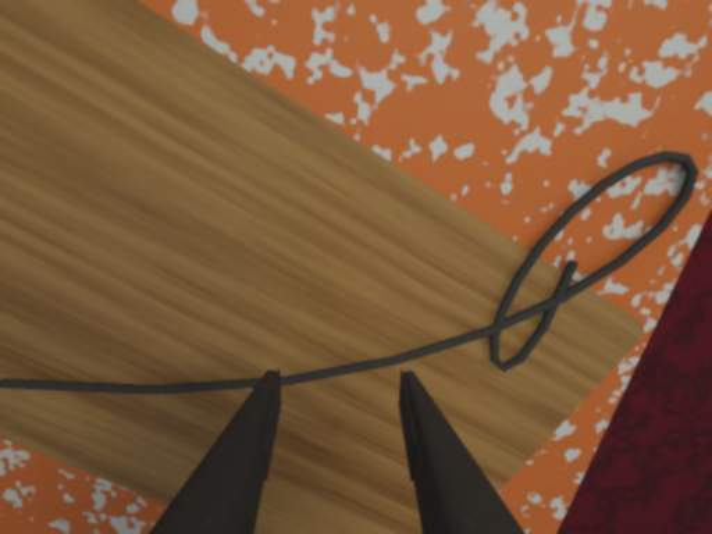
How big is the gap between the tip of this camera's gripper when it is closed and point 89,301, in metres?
0.121

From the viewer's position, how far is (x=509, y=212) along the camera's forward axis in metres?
0.190

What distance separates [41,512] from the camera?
0.241 meters

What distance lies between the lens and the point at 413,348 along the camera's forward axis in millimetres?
210

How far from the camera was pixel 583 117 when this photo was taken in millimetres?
177

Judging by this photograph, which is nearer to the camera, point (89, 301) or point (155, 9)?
point (155, 9)

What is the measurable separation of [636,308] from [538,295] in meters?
0.046

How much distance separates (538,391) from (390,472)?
3.33 inches

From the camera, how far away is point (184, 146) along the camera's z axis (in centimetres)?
17.6

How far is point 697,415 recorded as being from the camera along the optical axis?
3.757ft

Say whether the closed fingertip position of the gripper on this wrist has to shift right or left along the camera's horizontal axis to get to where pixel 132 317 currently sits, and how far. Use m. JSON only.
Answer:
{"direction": "left", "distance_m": 0.092}

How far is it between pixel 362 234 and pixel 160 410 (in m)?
0.129

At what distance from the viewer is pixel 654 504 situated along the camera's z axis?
1.248 metres

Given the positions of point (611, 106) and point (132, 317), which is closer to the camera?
point (611, 106)

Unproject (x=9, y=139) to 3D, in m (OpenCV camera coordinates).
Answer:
(-0.131, -0.048, 0.173)

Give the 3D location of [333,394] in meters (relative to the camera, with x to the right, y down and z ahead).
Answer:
(-0.011, 0.060, 0.217)

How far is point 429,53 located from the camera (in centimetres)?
16.8

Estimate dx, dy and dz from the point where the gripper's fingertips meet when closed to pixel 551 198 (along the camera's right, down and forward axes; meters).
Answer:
(0.085, -0.068, 0.036)

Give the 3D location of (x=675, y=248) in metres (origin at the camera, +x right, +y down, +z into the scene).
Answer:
(0.136, -0.008, 0.197)

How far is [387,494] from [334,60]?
0.683ft

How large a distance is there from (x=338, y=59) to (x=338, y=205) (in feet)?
0.176

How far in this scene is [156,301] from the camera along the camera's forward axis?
19.8cm

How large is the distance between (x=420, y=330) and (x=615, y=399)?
0.345ft
